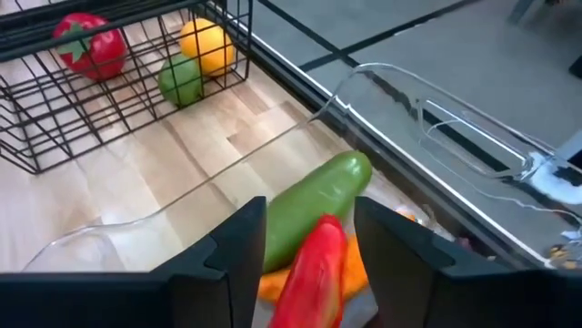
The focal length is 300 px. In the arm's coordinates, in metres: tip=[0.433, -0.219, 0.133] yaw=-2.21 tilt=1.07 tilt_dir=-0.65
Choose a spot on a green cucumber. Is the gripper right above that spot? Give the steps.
Green cucumber: pixel (313, 205)
Where the gripper would land: (305, 286)
Error right in the image ~ 0.008 m
Error up in the image ~ 0.057 m
Image right, in the arm's axes = (cos(yaw), sin(yaw)) = (cos(-2.21), sin(-2.21)) = (-0.597, -0.803)
Image up, in the arm's axes = (-sin(yaw), cos(yaw)) = (0.803, -0.597)
Move = error right * image right + error up * image up = 0.008 * (-0.597, -0.803) + 0.057 * (0.803, -0.597) = (0.041, -0.040) m
Goal = tip + move = (0.433, -0.219) + (0.041, -0.040) = (0.474, -0.259) m
Length of the move = sqrt(0.041**2 + (-0.040)**2) = 0.057 m
Lined up (within 0.02 m)? 0.057 >= 0.02, so no
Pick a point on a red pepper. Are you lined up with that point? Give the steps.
Red pepper: pixel (313, 272)
Where the gripper would land: (305, 286)
Error right in the image ~ 0.006 m
Error up in the image ~ 0.007 m
Image right, in the arm's axes = (cos(yaw), sin(yaw)) = (cos(-2.21), sin(-2.21)) = (-0.597, -0.803)
Image up, in the arm's axes = (-sin(yaw), cos(yaw)) = (0.803, -0.597)
Move = error right * image right + error up * image up = 0.006 * (-0.597, -0.803) + 0.007 * (0.803, -0.597) = (0.002, -0.009) m
Goal = tip + move = (0.433, -0.219) + (0.002, -0.009) = (0.435, -0.228) m
Length of the move = sqrt(0.002**2 + (-0.009)**2) = 0.009 m
Lined up (within 0.02 m)? 0.009 < 0.02, so yes
